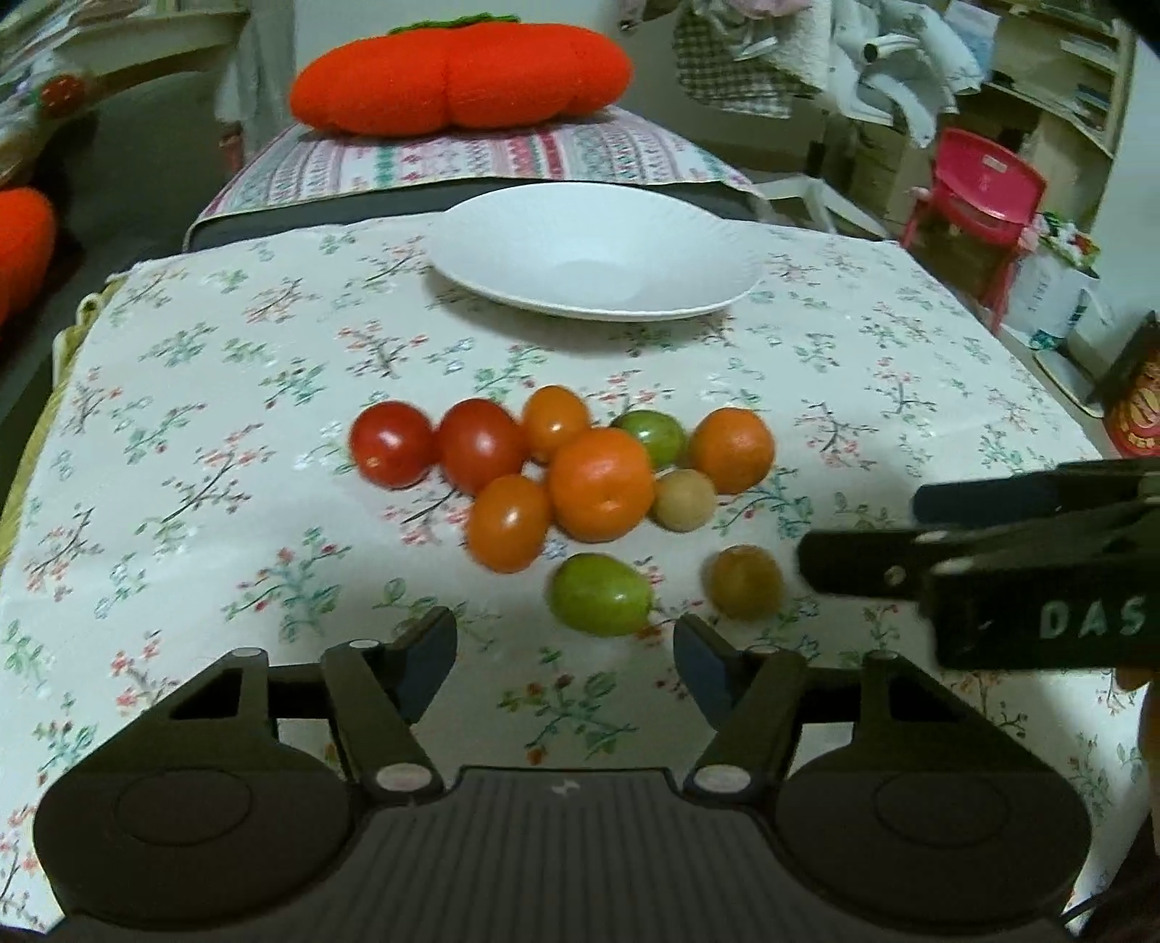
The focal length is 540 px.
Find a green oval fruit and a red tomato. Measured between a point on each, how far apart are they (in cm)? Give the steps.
Green oval fruit: at (598, 594), depth ≈ 17.4 cm
Red tomato: at (392, 440), depth ≈ 20.7 cm
Offset across the image ≈ 9.6 cm
Depth offset = 20.7 - 17.4 = 3.3 cm
Straight-line distance = √(offset across the image² + depth offset²) = √(9.6² + 3.3²) = 10.2 cm
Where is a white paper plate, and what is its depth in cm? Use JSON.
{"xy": [573, 250], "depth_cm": 36.1}
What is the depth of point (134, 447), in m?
0.224
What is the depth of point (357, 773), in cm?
6.1
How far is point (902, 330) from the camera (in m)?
0.359
